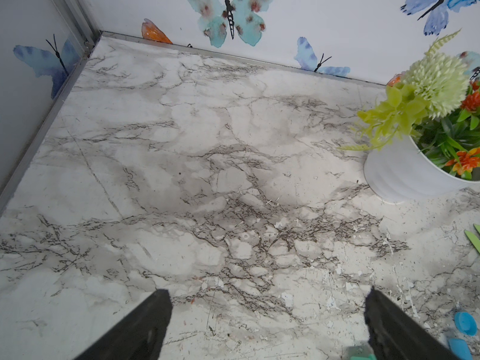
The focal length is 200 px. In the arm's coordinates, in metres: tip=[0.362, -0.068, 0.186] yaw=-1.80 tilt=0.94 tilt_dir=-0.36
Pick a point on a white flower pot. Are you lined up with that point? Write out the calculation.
White flower pot: pixel (403, 176)
Going straight down, the gripper lands at: (241, 293)
Error right in the picture ~ 0.201 m
Error up in the picture ~ 0.128 m
Picture right, in the arm's axes = (cos(yaw), sin(yaw)) = (cos(-1.80), sin(-1.80)) = (-0.227, -0.974)
Picture up, in the arm's axes = (-sin(yaw), cos(yaw)) = (0.974, -0.227)
Move = error right * picture right + error up * picture up = 0.201 * (-0.227, -0.974) + 0.128 * (0.974, -0.227) = (0.079, -0.225) m
Goal = tip + move = (0.362, -0.068) + (0.079, -0.225) = (0.441, -0.293) m
Length of the move = sqrt(0.079**2 + (-0.225)**2) = 0.238 m
Lined up (within 0.02 m)? 0.238 >= 0.02, so no
